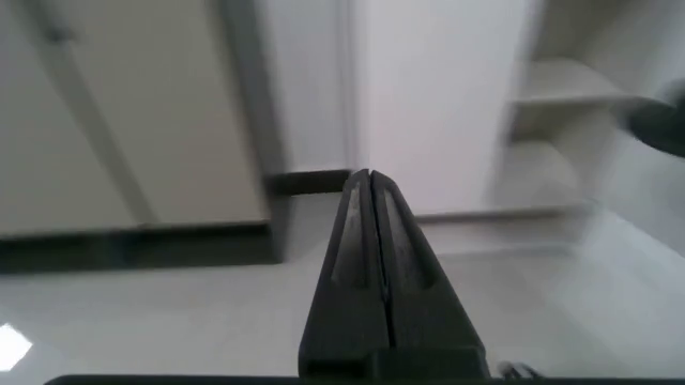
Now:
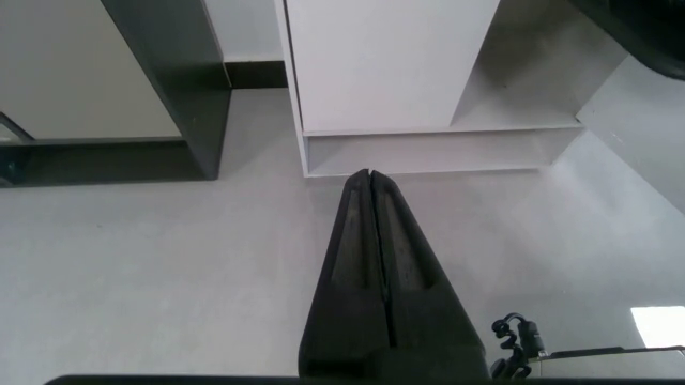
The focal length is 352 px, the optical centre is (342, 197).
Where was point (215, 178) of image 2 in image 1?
[282, 262]
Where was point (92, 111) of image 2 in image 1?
[202, 201]
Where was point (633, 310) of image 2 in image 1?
out of view
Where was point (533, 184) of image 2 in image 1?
[569, 261]
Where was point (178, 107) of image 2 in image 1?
[265, 197]
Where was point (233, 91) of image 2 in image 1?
[293, 196]
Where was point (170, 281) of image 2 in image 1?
[243, 352]
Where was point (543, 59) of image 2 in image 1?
[552, 156]
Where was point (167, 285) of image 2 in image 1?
[240, 355]
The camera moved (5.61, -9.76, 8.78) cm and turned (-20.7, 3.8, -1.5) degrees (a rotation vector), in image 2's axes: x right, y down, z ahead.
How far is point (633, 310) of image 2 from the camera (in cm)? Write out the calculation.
In image 1: out of view, so can't triangulate
Depth by eye ≈ 54.7 cm
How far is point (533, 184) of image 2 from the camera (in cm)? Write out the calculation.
In image 1: (569, 261)
Lens distortion: small
Without the rotation = (569, 261) rotated by (20.7, -3.8, 1.5) degrees = (537, 138)
Shift in y = 138 − 184 = -46 px
Pixels from centre = 138 − 197 = -59 px
Depth = (focal length × move down − pixels from centre × move ahead) ÷ shift = (352 × (-9.76) − (-59) × 8.78) ÷ (-46) = (-3435.52 − (-518.02)) ÷ (-46) = -2917.5 ÷ (-46) = 63.4 cm
